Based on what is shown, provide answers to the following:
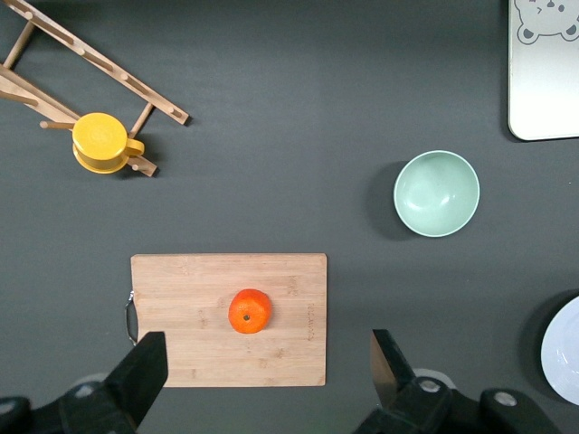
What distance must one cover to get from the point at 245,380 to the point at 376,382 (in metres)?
0.54

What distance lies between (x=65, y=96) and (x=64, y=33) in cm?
11.5

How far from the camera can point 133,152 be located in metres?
0.52

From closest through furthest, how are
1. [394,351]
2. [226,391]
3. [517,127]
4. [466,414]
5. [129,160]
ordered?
1. [466,414]
2. [394,351]
3. [129,160]
4. [517,127]
5. [226,391]

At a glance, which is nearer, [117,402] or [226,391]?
[117,402]

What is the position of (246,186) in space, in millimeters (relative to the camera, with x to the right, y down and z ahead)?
(-77, -58, 591)

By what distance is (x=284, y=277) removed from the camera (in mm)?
596

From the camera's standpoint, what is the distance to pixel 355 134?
22.97 inches

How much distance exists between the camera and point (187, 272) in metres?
0.59

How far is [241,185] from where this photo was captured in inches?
23.26

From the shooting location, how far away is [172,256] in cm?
59.2

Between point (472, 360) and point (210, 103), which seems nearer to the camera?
point (210, 103)

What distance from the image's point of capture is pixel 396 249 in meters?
0.61

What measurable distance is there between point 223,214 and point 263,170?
102mm

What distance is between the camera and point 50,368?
0.62m

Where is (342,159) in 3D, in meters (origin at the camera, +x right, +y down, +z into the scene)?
(0.084, -0.103, 0.588)

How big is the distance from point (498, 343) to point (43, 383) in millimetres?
823
